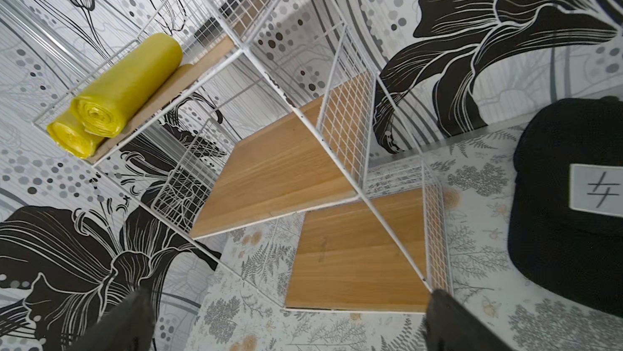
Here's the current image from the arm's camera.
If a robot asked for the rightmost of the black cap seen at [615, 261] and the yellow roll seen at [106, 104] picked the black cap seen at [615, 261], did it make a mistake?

no

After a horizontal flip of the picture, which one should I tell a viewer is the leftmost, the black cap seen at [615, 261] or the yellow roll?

the black cap

